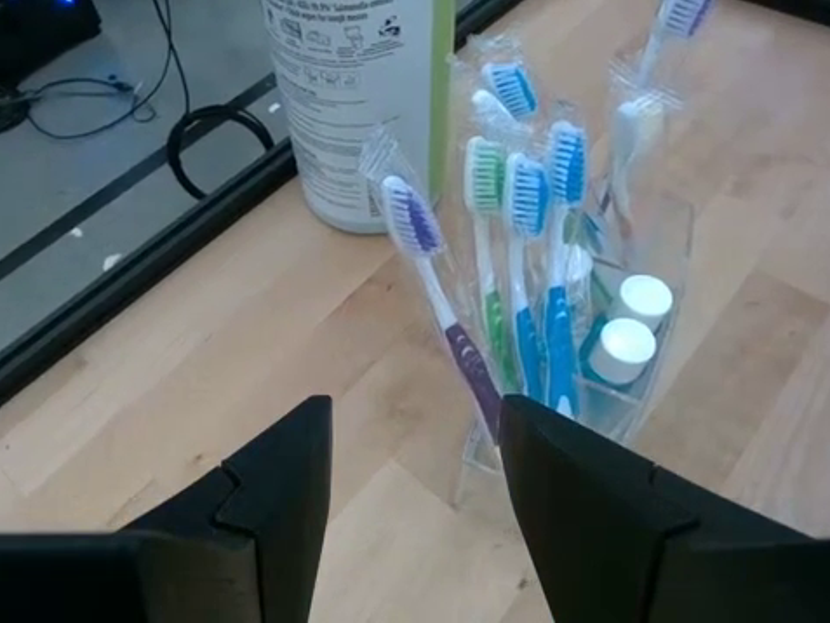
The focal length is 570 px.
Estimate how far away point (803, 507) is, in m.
0.282
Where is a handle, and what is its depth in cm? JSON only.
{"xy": [463, 347], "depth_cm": 23.0}
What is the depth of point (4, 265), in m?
1.555
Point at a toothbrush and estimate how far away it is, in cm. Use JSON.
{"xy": [413, 223], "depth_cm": 20.0}
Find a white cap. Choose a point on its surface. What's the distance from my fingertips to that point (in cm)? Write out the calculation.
Where the fingertips would meet: pixel (413, 413), depth ≈ 11.0 cm
White cap: pixel (625, 350), depth ≈ 23.4 cm
Ahead = object depth - fingertip depth = 23.4 - 11.0 = 12.4 cm
Right of the fingertips ≈ 10.0 cm
Down from the fingertips ≈ -0.4 cm
Total distance = √(ahead² + right² + down²) = √(12.4² + 10.0² + (-0.4)²) = 15.9 cm
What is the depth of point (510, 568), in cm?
28.1
